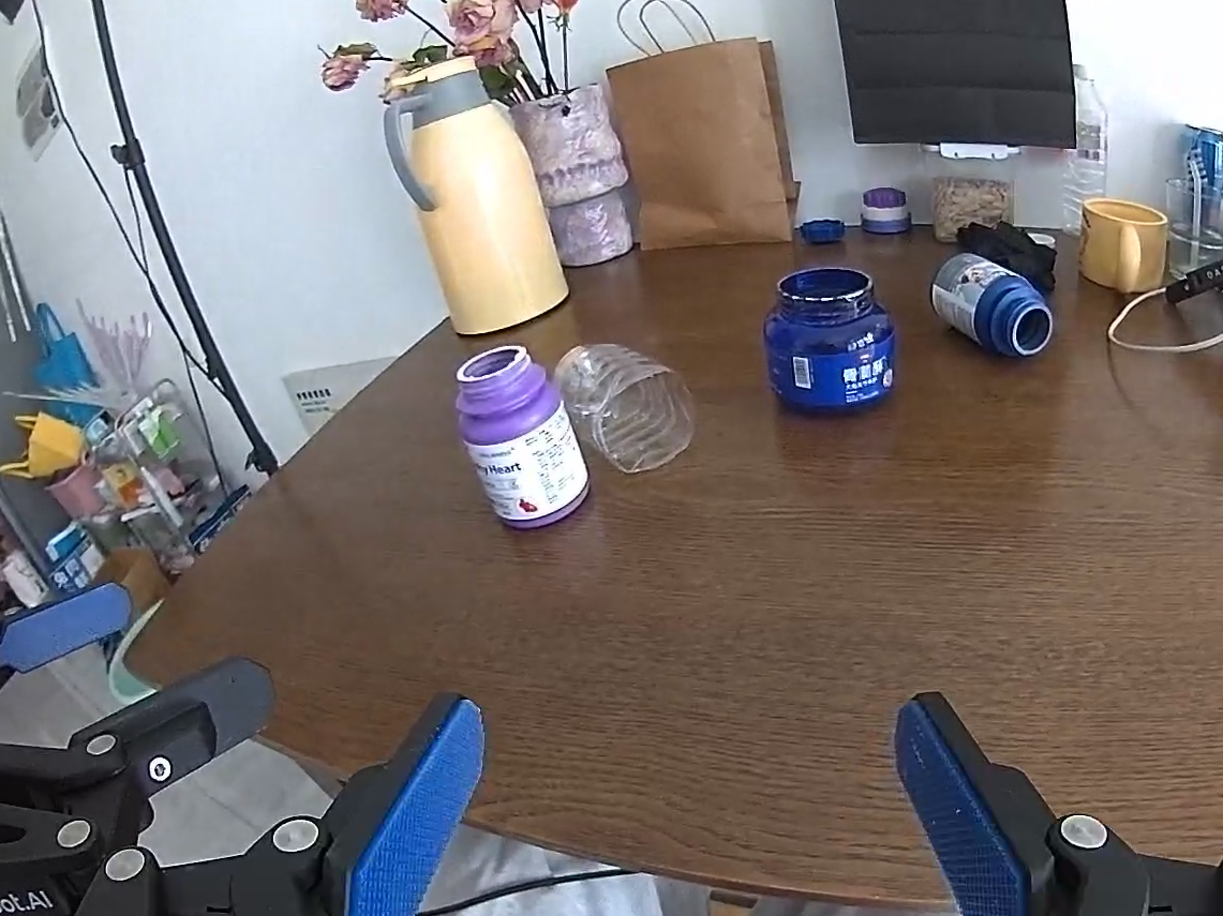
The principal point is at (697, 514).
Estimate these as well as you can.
- What would the coordinates of the smaller blue bottle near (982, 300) be in the camera's reference frame (x right, y down, z forward), in inches?
= (8.2, -6.3, 16.9)
